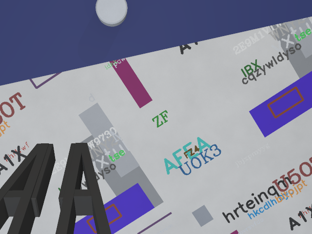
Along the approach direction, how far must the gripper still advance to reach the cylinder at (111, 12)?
Roughly 11.0 in
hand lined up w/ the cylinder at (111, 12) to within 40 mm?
Yep
